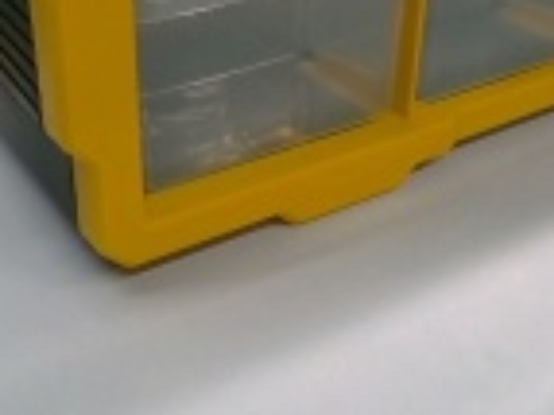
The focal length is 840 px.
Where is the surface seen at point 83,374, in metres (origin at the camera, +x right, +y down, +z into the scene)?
(-0.058, 0.049, 0.250)

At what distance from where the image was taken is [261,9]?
0.909 feet

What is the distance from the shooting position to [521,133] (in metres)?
0.380

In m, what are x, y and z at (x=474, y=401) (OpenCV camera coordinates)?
(0.054, 0.054, 0.250)

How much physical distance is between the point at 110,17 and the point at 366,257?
0.422 ft

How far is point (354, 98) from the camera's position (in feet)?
1.055

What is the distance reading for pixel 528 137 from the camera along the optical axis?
14.87 inches

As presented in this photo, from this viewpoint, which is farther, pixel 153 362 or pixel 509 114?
pixel 509 114

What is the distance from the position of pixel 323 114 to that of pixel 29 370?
0.141 m

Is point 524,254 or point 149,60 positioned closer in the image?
point 149,60

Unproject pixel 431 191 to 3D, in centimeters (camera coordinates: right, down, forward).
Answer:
(5.9, -0.7, 34.0)

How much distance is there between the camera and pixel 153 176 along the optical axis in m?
0.281

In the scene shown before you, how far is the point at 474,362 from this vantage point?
10.37 inches

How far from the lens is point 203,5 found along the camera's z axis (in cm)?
24.1

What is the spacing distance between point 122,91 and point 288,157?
0.088 m

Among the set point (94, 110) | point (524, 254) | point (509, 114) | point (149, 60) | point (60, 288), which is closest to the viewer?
point (94, 110)

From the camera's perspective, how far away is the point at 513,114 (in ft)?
1.212

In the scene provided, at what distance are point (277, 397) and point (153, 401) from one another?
0.116 feet

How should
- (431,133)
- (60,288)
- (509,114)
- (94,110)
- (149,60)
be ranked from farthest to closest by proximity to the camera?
1. (509,114)
2. (431,133)
3. (60,288)
4. (149,60)
5. (94,110)

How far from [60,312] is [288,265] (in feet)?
0.261

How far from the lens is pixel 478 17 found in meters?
0.345

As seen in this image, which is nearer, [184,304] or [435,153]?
[184,304]

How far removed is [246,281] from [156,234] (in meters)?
0.035
